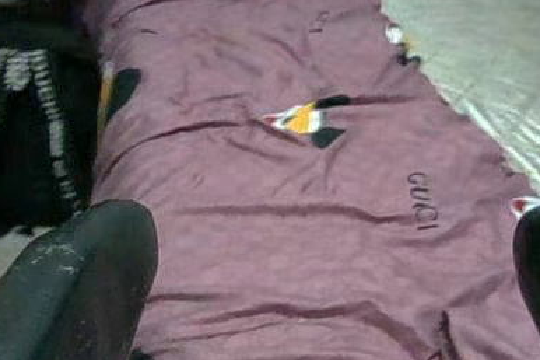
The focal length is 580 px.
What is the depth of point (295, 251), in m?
0.57
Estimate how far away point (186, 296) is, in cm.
51.4
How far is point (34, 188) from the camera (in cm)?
104.4
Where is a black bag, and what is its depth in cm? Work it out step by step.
Pixel: (32, 149)
Edge pixels: (16, 226), (57, 27)
Span in the image = √((57 - 16)² + (226 - 27)²) = 203 px
True span ≈ 37.5 cm
Distance = focal length · true span / span in the image = 580 · 37.5 / 203 = 107.1 cm
